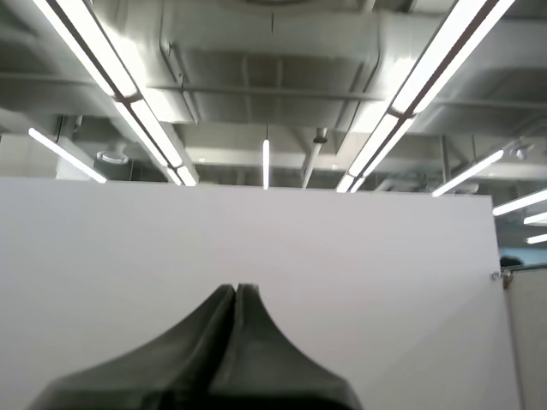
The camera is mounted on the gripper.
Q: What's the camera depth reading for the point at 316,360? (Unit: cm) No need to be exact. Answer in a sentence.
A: In camera coordinates, the point at 316,360 has a depth of 57 centimetres.
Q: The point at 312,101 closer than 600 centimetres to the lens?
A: yes
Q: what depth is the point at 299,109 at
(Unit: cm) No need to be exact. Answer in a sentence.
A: The scene depth at the point at 299,109 is 262 centimetres.
